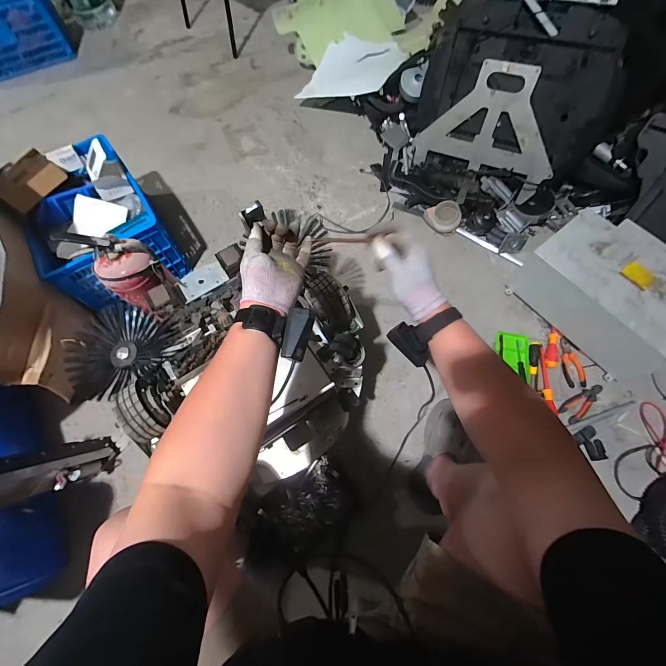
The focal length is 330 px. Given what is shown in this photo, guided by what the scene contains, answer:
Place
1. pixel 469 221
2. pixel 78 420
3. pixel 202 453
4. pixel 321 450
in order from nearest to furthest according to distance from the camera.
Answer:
pixel 202 453 < pixel 321 450 < pixel 78 420 < pixel 469 221

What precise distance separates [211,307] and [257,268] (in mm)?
424

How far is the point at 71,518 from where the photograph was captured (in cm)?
89.2

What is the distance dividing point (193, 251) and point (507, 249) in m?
1.130

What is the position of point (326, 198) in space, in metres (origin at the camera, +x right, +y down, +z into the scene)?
(-0.026, -0.525, 1.271)

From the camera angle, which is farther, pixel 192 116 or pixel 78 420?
pixel 192 116

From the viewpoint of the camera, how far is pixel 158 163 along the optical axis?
1399 millimetres

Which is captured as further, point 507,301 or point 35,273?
point 507,301

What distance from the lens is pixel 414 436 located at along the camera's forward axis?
96.4cm

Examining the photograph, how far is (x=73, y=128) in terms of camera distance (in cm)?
154.6

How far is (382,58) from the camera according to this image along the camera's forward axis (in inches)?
59.32

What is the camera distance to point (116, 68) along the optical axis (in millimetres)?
1652

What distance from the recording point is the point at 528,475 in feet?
1.203

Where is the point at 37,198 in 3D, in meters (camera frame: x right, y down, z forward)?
(-0.833, -0.378, 0.919)

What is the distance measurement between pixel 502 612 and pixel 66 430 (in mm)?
1191

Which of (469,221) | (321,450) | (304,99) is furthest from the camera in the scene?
(304,99)

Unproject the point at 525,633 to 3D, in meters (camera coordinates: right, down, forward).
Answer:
(0.190, 0.296, 0.322)

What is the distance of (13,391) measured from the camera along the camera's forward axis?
0.914 meters

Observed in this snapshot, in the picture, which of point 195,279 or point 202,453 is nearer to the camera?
point 202,453

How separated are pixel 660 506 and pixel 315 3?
222.1 centimetres

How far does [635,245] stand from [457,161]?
611 millimetres

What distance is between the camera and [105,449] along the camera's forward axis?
0.935 meters

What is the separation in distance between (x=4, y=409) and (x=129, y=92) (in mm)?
1585
